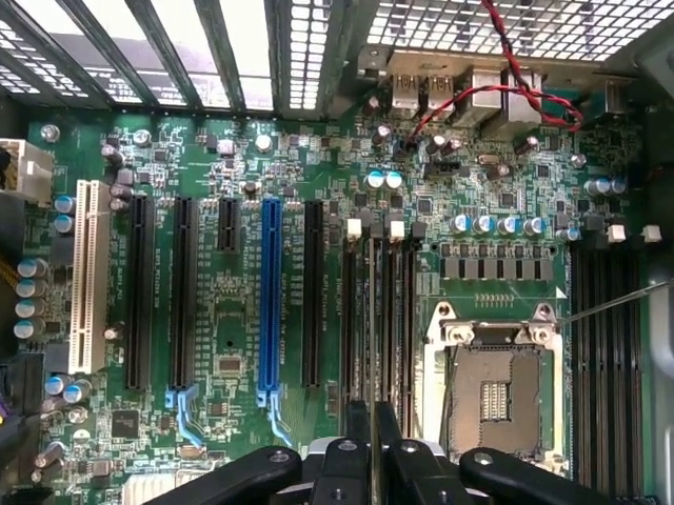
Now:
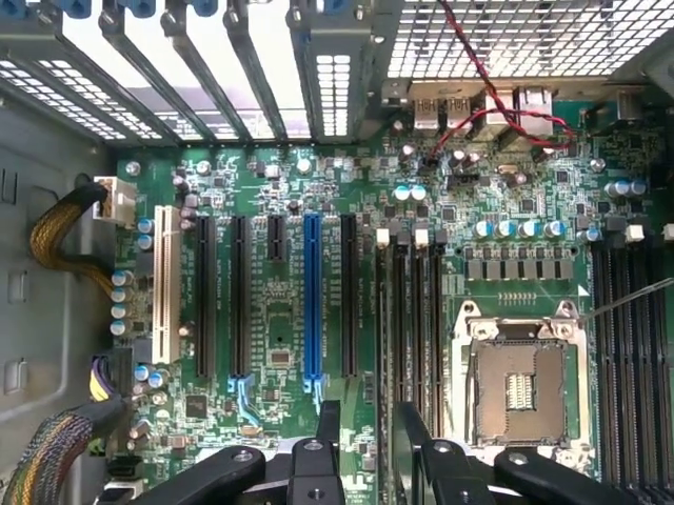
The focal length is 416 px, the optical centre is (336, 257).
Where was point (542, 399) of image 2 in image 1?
[517, 408]
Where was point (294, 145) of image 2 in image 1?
[253, 118]
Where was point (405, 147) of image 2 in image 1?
[381, 128]
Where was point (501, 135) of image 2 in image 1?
[484, 121]
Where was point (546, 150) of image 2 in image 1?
[529, 141]
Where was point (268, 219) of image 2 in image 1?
[219, 202]
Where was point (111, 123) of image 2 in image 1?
[20, 72]
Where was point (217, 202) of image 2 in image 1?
[158, 180]
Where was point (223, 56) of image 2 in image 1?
out of view
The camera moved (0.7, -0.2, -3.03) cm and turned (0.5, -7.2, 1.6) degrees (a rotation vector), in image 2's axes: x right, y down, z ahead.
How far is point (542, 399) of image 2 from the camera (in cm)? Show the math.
In image 1: (517, 408)
Lens distortion: small
Without the rotation = (517, 408) rotated by (-0.5, 7.2, -1.6) degrees = (589, 416)
Shift in x = 589 - 542 = 47 px
Pixels from centre = 589 - 336 = 253 px
Depth = (focal length * move right - pixels from centre * move ahead) / shift = (416 * 0.7 - 253 * (-3.03)) / 47 = (291.2 - (-766.59)) / 47 = 1057.79 / 47 = 22.5 cm
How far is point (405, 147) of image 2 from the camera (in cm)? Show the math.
In image 1: (381, 128)
Lens distortion: small
Without the rotation = (381, 128) rotated by (-0.5, 7.2, -1.6) degrees = (431, 127)
Shift in x = 431 - 405 = 26 px
Pixels from centre = 431 - 336 = 95 px
Depth = (focal length * move right - pixels from centre * move ahead) / shift = (416 * 0.7 - 95 * (-3.03)) / 26 = (291.2 - (-287.85)) / 26 = 579.05 / 26 = 22.3 cm
